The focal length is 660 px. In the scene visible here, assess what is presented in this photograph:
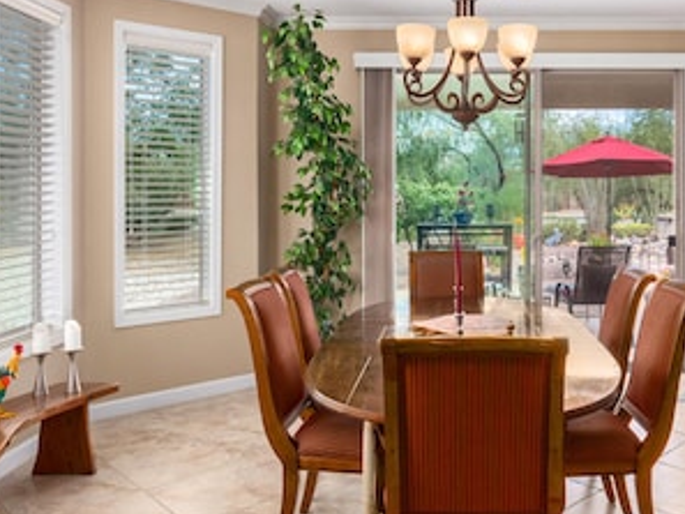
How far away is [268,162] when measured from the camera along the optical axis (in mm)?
4786

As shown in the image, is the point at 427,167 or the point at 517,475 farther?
the point at 427,167

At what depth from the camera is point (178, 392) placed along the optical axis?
4.44 meters

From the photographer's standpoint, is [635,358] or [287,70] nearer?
[635,358]

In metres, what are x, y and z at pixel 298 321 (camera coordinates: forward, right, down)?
(2.98, -0.17, 0.27)

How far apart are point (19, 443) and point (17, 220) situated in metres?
1.12

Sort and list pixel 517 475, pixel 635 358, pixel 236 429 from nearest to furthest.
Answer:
pixel 517 475
pixel 635 358
pixel 236 429

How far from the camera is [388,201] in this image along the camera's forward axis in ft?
15.6

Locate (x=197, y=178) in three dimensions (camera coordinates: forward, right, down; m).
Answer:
(4.39, -0.90, -0.53)

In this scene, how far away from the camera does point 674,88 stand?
4.44 m

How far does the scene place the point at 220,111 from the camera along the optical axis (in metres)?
4.36

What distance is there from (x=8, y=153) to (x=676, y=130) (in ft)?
13.8

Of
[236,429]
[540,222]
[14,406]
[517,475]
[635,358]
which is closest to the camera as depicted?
[517,475]

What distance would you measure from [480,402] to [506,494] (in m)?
0.26

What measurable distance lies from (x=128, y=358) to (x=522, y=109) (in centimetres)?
307

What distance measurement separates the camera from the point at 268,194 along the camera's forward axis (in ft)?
15.7

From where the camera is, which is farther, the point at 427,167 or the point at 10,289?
the point at 427,167

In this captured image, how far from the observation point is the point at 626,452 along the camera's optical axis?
2.14 meters

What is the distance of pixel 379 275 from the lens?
15.6ft

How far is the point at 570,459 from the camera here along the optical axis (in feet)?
7.11

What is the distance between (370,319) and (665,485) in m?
1.52

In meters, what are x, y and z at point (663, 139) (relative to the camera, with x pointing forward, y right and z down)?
(4.54, 2.41, -0.88)

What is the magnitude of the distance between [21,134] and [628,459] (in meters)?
3.21
